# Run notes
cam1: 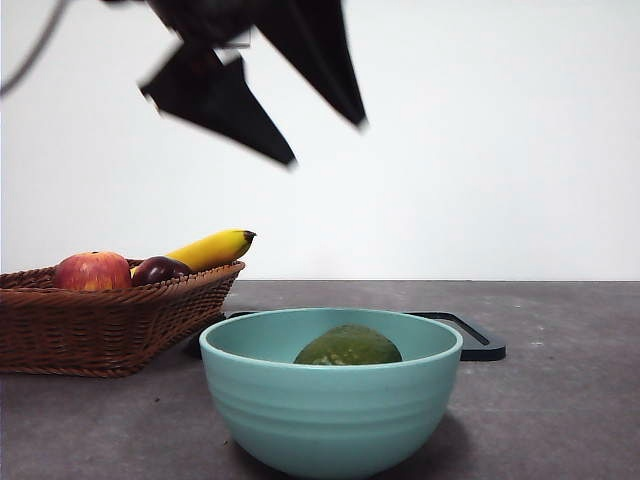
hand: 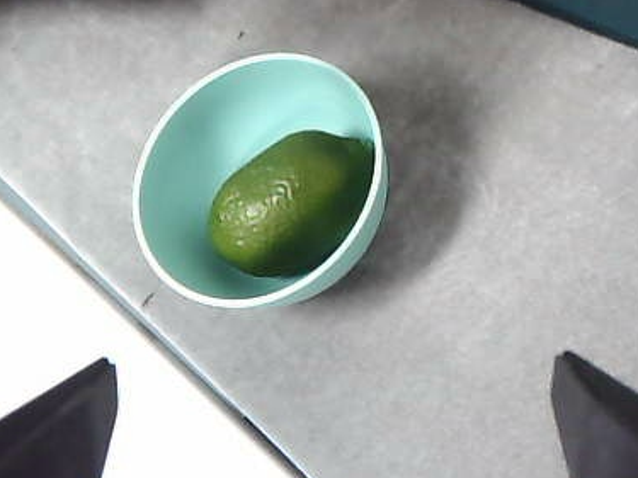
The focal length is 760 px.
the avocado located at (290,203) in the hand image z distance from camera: 13in
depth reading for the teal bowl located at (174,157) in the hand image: 14in
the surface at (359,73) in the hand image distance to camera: 16in
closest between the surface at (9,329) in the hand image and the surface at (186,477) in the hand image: the surface at (186,477) in the hand image
